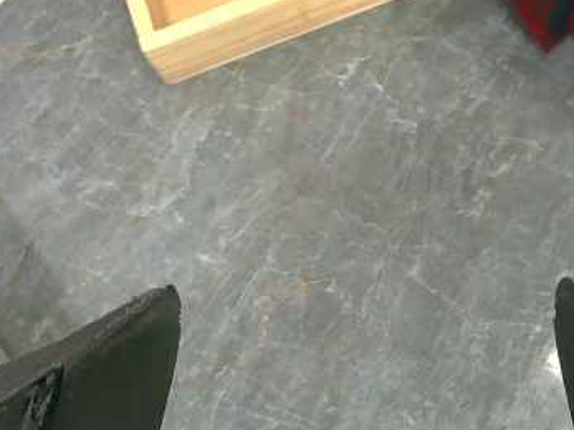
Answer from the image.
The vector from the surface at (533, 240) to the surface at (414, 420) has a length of 6.1 inches.
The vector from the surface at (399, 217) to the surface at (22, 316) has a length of 11.8 inches.
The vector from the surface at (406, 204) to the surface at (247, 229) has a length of 4.9 inches.
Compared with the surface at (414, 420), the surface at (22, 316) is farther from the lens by 3.7 inches.
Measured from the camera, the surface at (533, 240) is 17.9 inches away.
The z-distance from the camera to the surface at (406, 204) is 19.2 inches.
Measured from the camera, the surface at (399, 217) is 19.1 inches away.
